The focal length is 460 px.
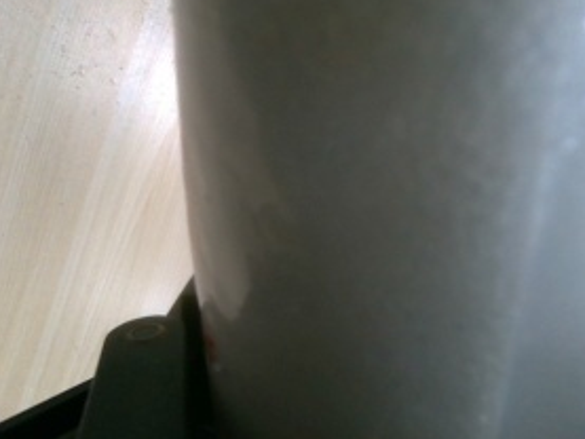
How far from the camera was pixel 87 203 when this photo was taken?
25.4 cm

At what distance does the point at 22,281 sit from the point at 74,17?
0.406ft

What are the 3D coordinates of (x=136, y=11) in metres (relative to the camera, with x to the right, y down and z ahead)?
(-0.076, -0.102, 0.230)

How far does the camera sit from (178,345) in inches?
2.94

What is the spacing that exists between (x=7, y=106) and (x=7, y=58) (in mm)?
18

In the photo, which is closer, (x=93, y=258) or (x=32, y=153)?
(x=32, y=153)

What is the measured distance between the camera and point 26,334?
0.247 meters

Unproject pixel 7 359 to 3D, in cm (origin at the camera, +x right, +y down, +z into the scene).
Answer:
(-14.2, 7.0, 24.1)

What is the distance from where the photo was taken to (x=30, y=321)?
24.7cm

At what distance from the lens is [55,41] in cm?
19.2

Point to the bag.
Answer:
[408, 218]

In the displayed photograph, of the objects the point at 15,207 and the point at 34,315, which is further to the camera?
the point at 34,315

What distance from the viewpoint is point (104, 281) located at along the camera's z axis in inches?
11.86

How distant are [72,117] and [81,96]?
0.41 inches

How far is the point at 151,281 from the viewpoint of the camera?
37.1 centimetres

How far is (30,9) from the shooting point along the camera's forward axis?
0.175 metres

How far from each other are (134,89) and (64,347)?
159 mm

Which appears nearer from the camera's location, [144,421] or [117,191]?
[144,421]
